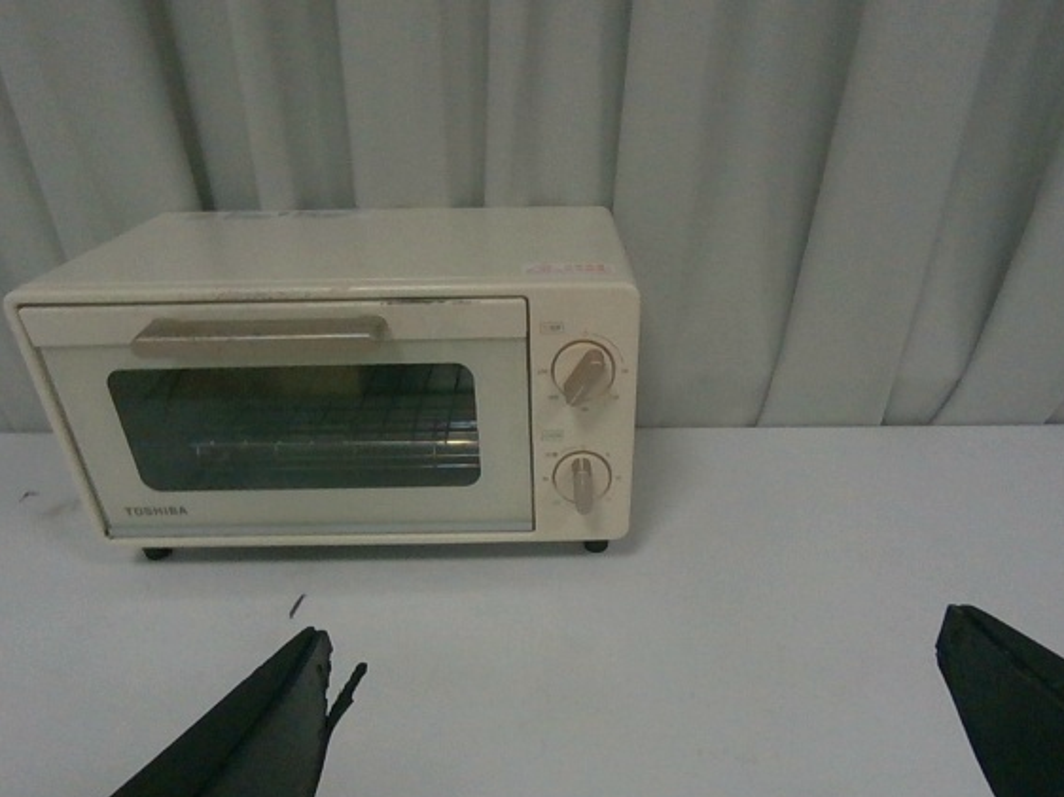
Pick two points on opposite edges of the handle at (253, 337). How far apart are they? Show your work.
True span ≈ 13.0 cm
Edges: (133, 339), (385, 336)
Span in the image = √((385 − 133)² + (339 − 336)²) = 252 px
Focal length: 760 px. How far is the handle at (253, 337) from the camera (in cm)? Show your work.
Distance = focal length × true span / span in the image = 760 × 13.0 / 252 = 39.2 cm
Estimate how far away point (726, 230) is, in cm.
53.8
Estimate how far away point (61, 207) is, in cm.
51.6
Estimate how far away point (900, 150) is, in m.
0.493
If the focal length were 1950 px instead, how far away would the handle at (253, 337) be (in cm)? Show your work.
Distance = focal length × true span / span in the image = 1950 × 13.0 / 252 = 100.6 cm
